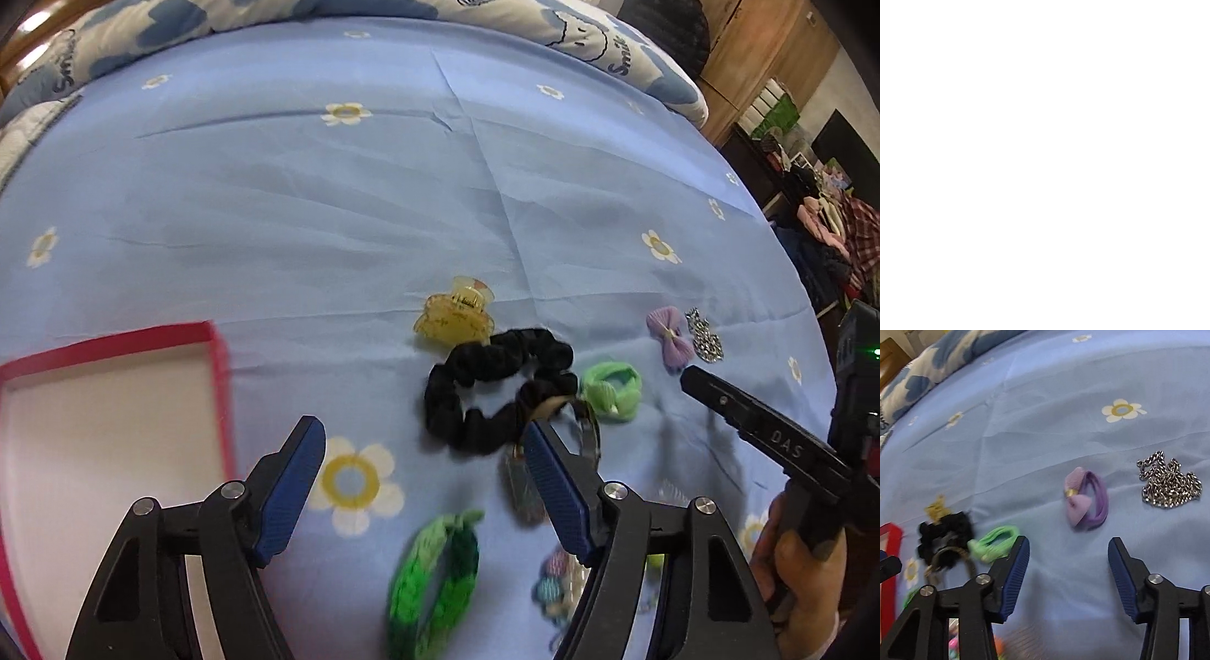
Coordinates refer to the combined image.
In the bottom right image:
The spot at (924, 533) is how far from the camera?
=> Approximately 200 mm
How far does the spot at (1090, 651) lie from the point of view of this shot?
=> Approximately 101 mm
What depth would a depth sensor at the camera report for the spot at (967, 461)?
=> Approximately 261 mm
